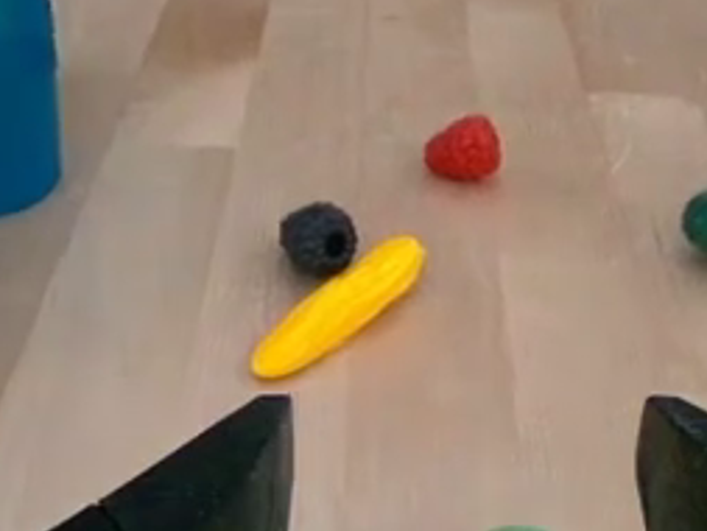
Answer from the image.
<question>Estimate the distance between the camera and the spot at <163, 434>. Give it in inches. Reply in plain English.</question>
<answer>Somewhere near 9.4in.</answer>
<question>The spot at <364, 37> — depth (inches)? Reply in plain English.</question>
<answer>It's roughly 15.9in from the lens.</answer>
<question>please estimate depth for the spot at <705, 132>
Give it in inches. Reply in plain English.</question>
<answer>Depth: 14.2in.</answer>
